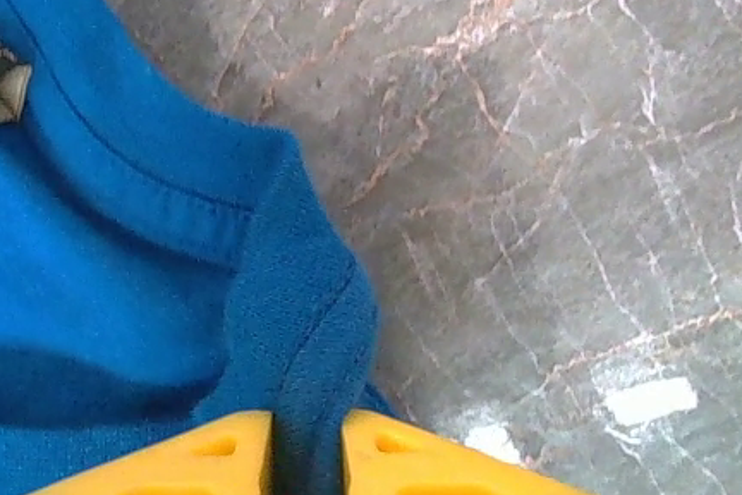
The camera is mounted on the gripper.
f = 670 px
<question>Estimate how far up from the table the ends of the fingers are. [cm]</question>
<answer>4.5</answer>
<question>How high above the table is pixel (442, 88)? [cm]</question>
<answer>0.0</answer>
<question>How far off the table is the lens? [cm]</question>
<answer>13.3</answer>
